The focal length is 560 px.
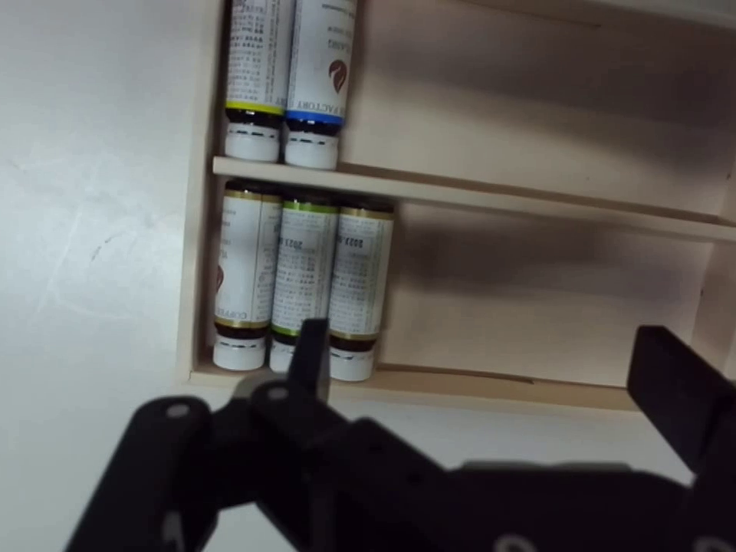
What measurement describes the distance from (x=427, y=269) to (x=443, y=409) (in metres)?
0.074

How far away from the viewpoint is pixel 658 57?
257mm

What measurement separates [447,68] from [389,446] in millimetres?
197

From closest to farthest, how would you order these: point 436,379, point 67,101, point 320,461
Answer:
point 320,461 < point 67,101 < point 436,379

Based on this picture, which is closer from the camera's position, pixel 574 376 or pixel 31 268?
pixel 31 268

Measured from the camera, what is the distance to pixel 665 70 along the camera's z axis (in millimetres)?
258

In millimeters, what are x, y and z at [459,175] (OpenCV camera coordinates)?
(42, -46, 256)

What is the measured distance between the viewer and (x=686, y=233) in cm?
26.0

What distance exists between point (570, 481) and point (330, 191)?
0.555 feet

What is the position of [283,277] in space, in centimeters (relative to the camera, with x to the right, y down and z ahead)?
(-3.5, 0.1, 23.5)

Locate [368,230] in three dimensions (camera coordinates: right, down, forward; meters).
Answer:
(0.000, -0.019, 0.235)

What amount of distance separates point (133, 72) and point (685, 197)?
25.7cm

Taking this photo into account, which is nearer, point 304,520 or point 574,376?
point 304,520

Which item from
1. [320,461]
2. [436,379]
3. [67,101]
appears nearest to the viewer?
[320,461]

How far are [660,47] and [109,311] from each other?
0.274 m

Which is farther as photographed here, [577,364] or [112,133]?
[577,364]

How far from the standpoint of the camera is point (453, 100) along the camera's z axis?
0.818 feet

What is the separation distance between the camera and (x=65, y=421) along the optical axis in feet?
0.834

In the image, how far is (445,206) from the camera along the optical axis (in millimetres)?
253

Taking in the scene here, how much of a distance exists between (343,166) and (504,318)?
0.106 meters

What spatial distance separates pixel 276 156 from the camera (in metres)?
0.230

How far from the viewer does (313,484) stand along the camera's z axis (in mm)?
97

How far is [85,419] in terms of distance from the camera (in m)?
0.256
